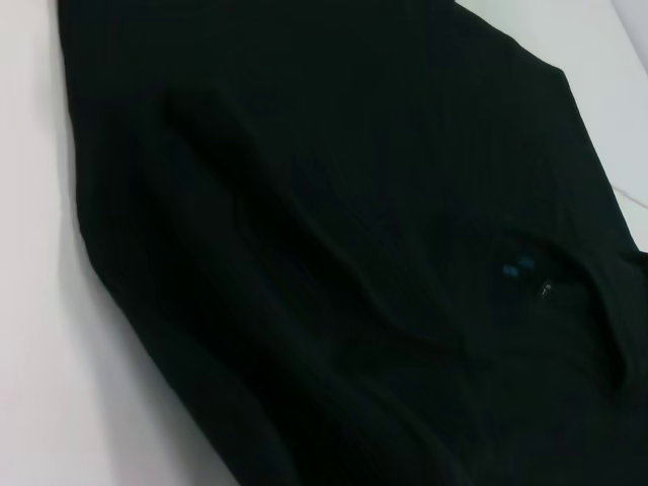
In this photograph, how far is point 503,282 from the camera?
0.365 m

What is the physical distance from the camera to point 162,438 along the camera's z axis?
190 millimetres

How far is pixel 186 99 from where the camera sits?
252 millimetres

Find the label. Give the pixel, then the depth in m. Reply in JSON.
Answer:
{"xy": [510, 266], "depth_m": 0.377}

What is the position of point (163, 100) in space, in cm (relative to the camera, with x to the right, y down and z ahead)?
(-6.1, -5.8, 24.7)

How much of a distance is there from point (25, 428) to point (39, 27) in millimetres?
142

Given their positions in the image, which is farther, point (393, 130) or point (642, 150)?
point (642, 150)

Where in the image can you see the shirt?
[334,243]

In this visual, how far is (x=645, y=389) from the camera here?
415 millimetres

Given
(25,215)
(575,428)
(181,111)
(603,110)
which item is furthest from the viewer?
(603,110)

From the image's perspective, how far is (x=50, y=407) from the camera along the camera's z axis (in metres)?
0.172

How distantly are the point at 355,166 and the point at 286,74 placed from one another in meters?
0.059

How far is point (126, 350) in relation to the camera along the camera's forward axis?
0.195m

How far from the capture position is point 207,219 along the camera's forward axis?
0.230 metres

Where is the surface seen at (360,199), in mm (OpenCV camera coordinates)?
(22, -23, 307)

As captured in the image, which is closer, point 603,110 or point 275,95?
point 275,95

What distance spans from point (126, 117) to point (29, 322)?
0.288ft

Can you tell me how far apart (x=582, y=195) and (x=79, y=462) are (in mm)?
445

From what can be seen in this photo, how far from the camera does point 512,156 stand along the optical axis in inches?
17.75
